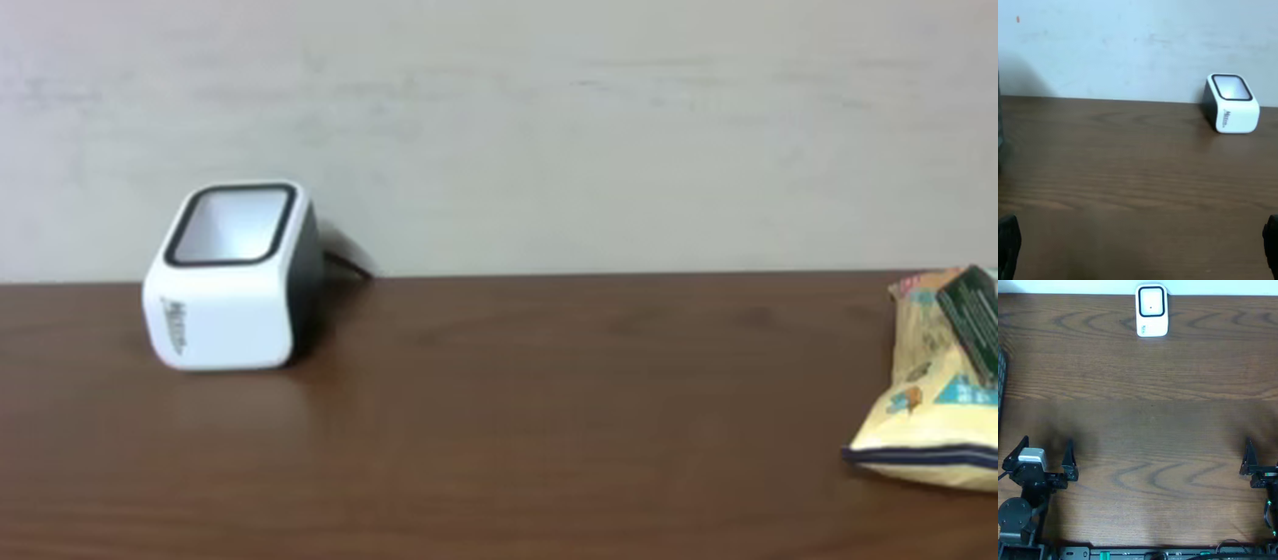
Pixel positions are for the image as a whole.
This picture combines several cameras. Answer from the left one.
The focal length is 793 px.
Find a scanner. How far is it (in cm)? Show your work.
Position in the image: (232, 276)
Edges: (147, 275), (322, 275)
Apparent size = 322 − 147 = 175 px
True size ≈ 10.8 cm
Depth = focal length × true size / apparent size = 793 × 10.8 / 175 = 48.9 cm
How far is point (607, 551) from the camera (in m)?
0.353
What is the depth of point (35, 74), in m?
0.554
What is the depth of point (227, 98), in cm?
56.0
